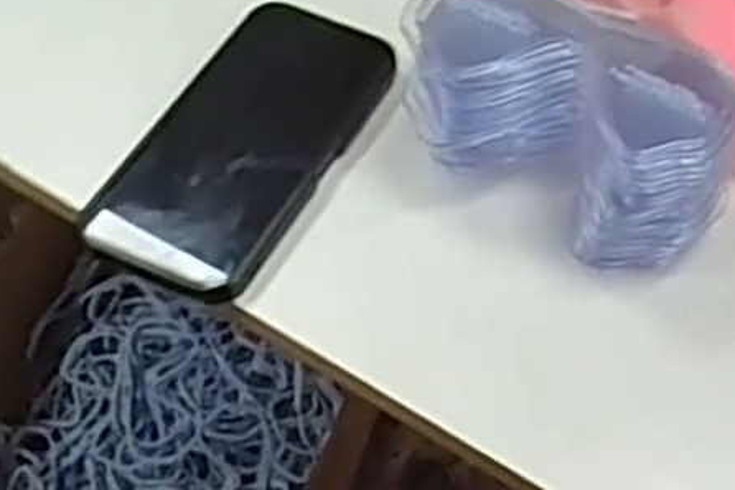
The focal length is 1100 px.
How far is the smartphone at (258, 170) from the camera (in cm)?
49.9
